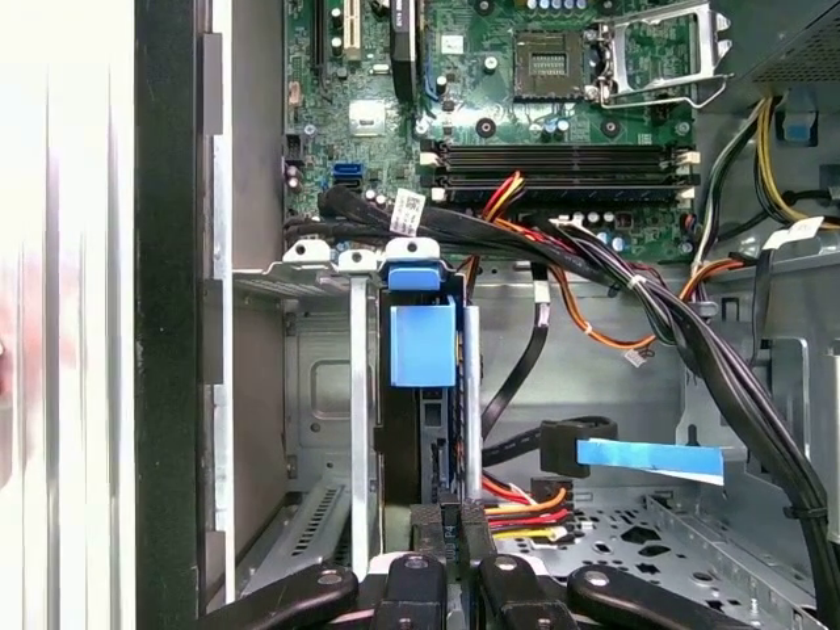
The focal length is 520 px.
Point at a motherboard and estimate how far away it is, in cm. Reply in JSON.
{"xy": [427, 97], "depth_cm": 30.9}
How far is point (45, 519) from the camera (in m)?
0.325
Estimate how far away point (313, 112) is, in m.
0.309
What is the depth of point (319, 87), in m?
0.309
